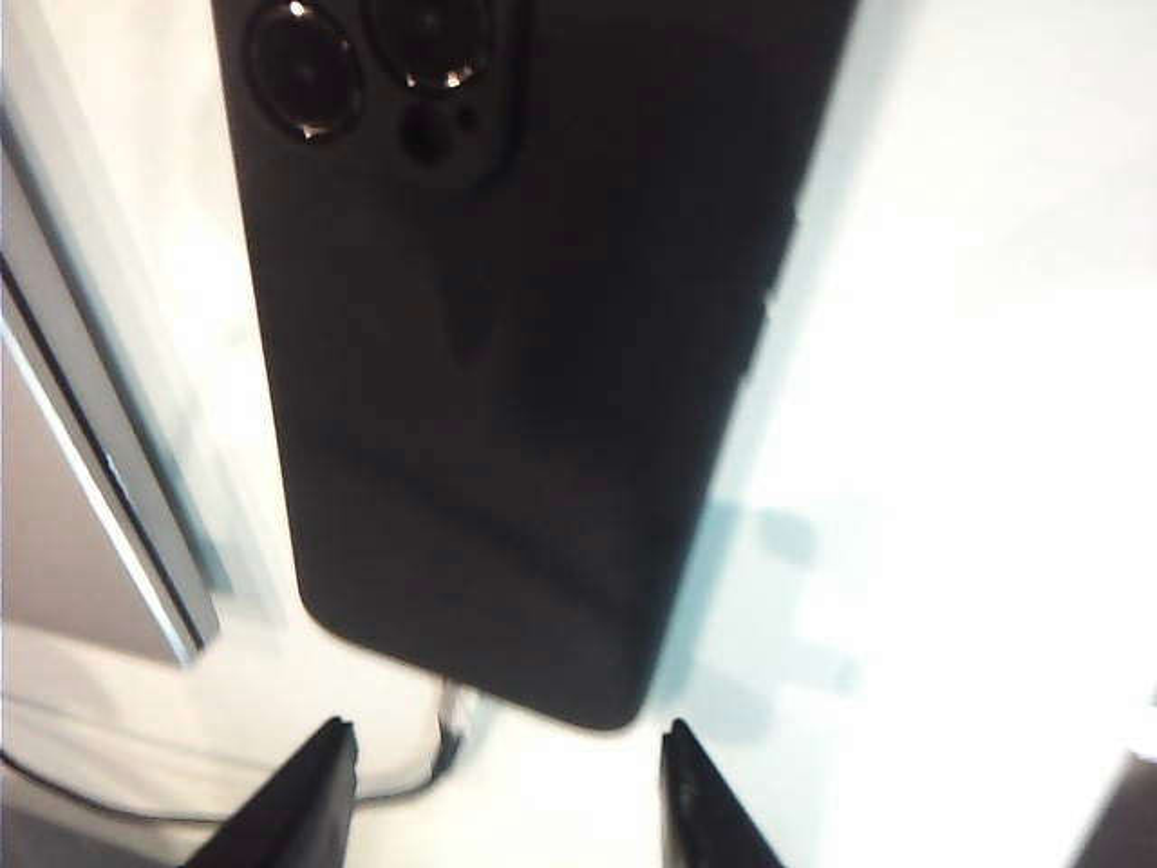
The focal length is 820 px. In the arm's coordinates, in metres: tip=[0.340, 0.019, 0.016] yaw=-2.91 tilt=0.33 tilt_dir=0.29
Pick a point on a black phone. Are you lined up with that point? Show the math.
Black phone: pixel (519, 217)
Going straight down, the gripper lands at: (634, 508)
Gap right in the image ≈ -0.016 m
Gap up in the image ≈ 0.048 m
Image right, in the arm's axes = (cos(yaw), sin(yaw)) = (cos(-2.91), sin(-2.91)) = (-0.973, -0.230)
Image up, in the arm's axes = (-sin(yaw), cos(yaw)) = (0.230, -0.973)
Move = gap right · image right + gap up · image up = -0.016 · (-0.973, -0.230) + 0.048 · (0.230, -0.973) = (0.027, -0.043) m
Target = tip + move = (0.340, 0.019) + (0.027, -0.043) = (0.367, -0.024) m
Distance to move = √(0.027² + (-0.043)²) = 0.051 m
Lined up (within 0.02 m)? 0.051 ≥ 0.02, so no
